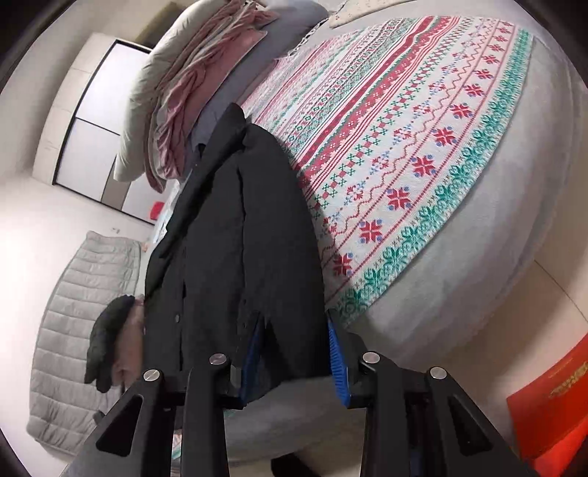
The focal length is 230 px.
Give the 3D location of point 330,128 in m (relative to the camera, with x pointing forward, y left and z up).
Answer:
(0.209, -0.037, 0.133)

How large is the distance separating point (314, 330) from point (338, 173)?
12.6 centimetres

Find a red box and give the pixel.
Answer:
[551,403]

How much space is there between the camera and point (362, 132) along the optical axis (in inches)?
6.65

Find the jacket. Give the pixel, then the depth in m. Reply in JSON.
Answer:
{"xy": [228, 239], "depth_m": 0.261}

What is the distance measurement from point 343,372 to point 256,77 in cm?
88.7

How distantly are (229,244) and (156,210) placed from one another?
232.0cm

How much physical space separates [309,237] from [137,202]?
2.65m

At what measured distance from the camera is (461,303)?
0.297 feet

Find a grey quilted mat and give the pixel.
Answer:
(81, 315)

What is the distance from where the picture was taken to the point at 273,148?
265 millimetres

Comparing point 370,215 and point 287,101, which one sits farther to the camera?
point 287,101

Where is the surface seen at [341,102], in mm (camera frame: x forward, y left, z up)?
(211, -53, 174)

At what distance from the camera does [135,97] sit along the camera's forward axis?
502 mm

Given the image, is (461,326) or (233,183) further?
(233,183)

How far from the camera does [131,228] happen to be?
6.574 feet

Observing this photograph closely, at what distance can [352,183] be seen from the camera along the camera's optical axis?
0.16m

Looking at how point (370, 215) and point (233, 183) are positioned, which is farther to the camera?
point (233, 183)

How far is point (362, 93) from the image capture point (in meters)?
0.19

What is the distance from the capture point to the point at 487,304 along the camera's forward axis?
0.262 ft
